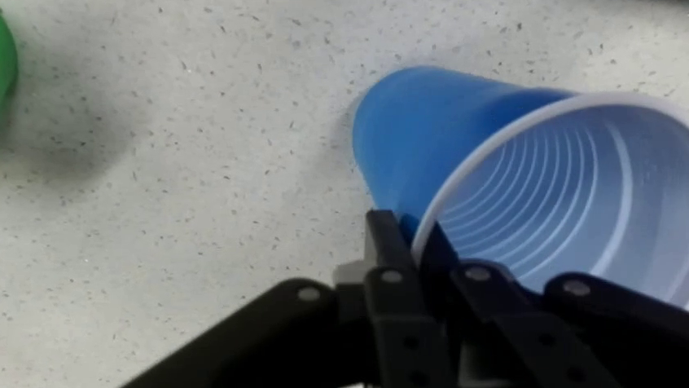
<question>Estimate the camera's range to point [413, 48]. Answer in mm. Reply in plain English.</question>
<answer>The camera sees point [413, 48] at a depth of 260 mm.</answer>
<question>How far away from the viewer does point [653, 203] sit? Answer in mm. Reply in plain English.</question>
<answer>From where the picture was taken, point [653, 203] is about 186 mm away.</answer>
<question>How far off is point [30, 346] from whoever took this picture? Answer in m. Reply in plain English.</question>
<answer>Looking through the camera, point [30, 346] is about 0.352 m away.</answer>
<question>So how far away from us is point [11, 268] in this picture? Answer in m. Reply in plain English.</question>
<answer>From the viewpoint of this photo, point [11, 268] is 0.315 m away.</answer>
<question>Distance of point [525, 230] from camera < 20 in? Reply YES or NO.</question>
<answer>YES</answer>
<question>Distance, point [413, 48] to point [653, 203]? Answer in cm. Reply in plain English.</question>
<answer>Point [413, 48] and point [653, 203] are 11.7 cm apart.</answer>
